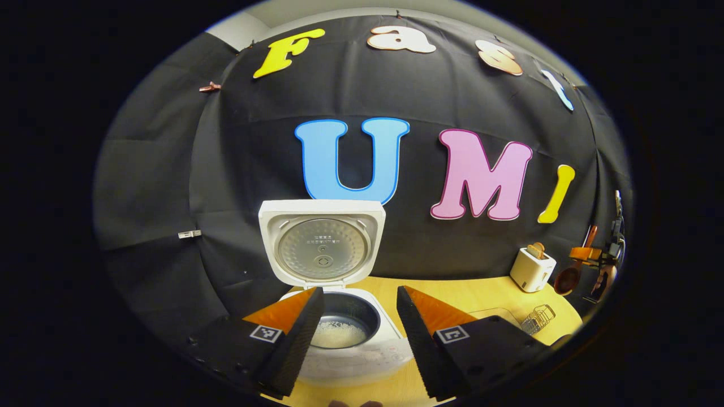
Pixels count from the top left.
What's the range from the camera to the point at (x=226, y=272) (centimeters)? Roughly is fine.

59 cm

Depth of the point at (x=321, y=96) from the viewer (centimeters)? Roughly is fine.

45 cm

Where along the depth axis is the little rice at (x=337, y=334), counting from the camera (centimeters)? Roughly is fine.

35 cm

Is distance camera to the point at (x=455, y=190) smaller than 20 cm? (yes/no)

no

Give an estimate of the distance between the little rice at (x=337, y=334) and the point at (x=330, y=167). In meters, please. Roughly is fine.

0.53 m

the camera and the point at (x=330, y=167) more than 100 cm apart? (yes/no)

no

